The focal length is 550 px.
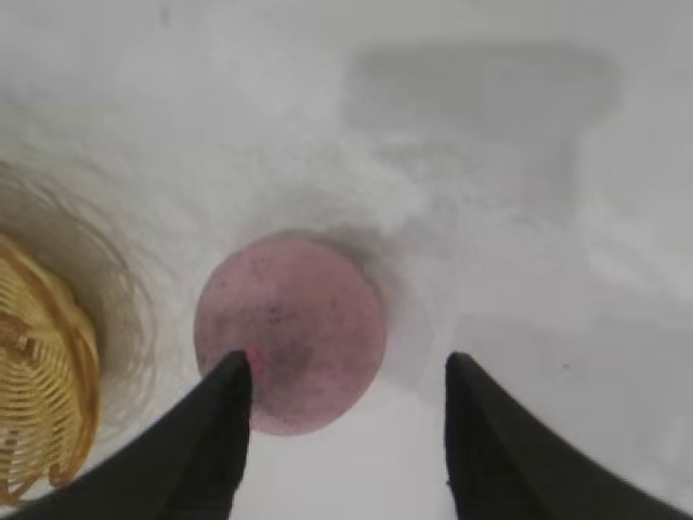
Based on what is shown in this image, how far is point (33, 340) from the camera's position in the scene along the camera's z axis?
20.6 cm

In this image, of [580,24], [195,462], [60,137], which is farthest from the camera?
[60,137]

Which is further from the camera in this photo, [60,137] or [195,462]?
[60,137]

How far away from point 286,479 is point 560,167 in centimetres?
14.0

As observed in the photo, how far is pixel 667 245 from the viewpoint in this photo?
0.510ft

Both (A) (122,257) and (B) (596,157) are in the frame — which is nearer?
(B) (596,157)

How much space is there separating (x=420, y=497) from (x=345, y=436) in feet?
0.104

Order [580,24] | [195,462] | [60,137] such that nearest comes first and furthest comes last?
[195,462] < [580,24] < [60,137]

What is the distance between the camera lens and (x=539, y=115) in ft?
0.519

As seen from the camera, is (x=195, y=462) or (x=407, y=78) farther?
(x=407, y=78)

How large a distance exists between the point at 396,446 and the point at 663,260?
0.100 m

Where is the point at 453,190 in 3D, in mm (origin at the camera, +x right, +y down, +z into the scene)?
(31, -17, 168)

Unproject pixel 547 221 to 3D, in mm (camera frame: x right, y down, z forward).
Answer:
(58, -8, 163)

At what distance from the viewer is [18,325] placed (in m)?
0.208

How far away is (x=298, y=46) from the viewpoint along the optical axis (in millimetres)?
173

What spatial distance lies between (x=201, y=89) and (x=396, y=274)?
8.8cm

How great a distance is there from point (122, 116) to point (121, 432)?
0.388 feet

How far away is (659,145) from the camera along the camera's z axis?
152 millimetres

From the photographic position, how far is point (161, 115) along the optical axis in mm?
188

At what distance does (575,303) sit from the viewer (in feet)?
0.540

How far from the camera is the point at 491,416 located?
0.305 feet

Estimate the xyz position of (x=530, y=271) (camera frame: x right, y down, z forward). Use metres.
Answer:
(0.054, 0.007, 0.167)
